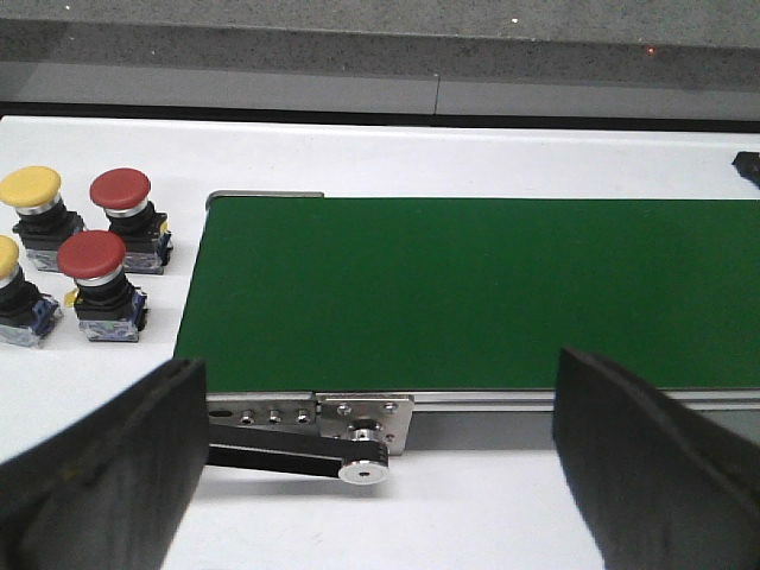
Q1. how far ahead of the gripper tips is the green conveyor belt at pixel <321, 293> along its axis
A1. approx. 0.223 m

Q2. Are the jaws nearer the yellow button at pixel <30, 187> or the red button at pixel <90, 254>?
A2. the red button

Q3. Tell me if the green conveyor belt is further right than the fingers.
A3. no

